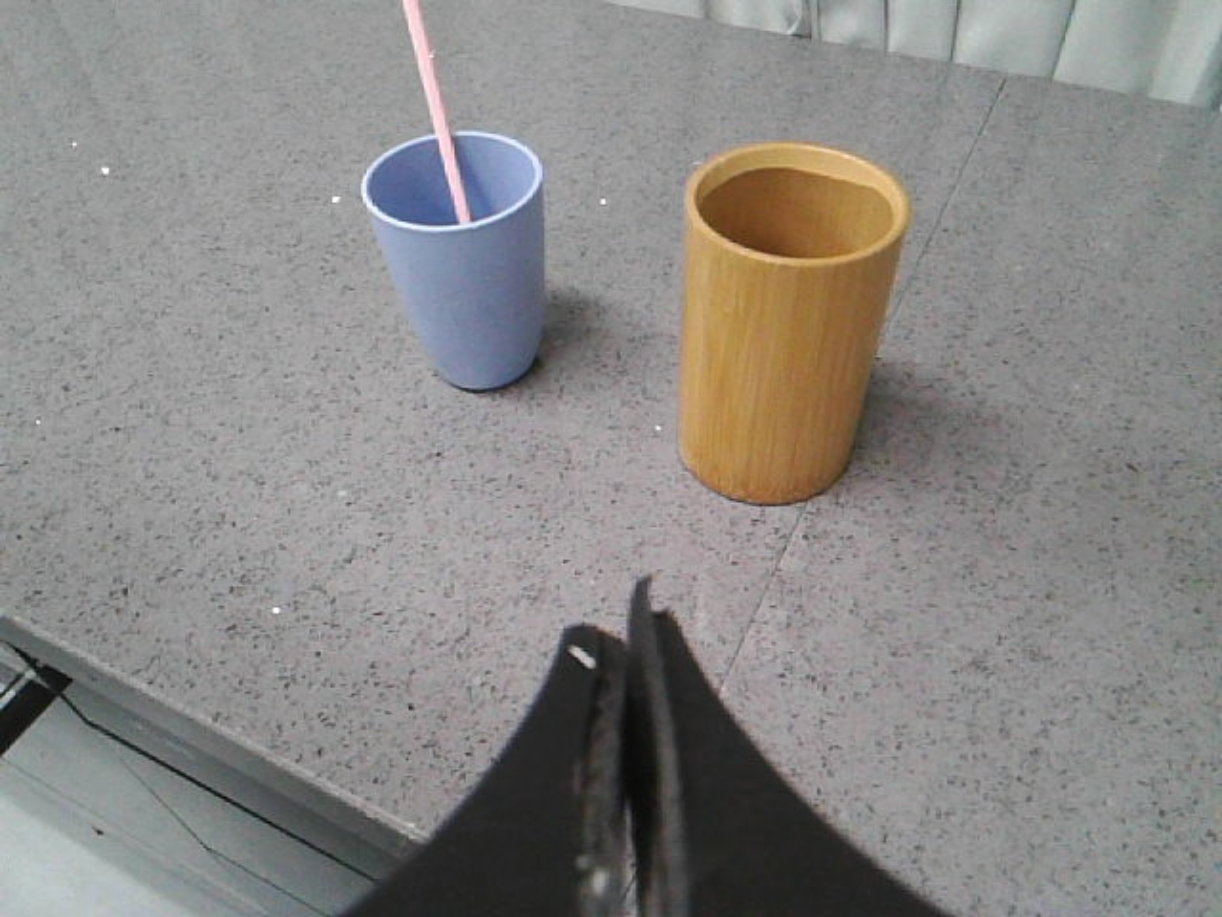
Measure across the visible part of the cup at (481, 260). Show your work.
Actual span ≈ 6.9 cm
Endpoints: (388, 263), (543, 259)
Apparent span = √((543 − 388)² + (263 − 259)²) = 155 px
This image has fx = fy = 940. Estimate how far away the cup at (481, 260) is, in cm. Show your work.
Depth = focal length × actual span ÷ apparent span = 940 × 6.9 ÷ 155 = 41.8 cm
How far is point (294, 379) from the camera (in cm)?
48.4
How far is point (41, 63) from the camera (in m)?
0.747
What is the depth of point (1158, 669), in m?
0.356
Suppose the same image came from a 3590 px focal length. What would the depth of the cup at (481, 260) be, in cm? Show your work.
Depth = focal length × actual span ÷ apparent span = 3590 × 6.9 ÷ 155 = 159.8 cm
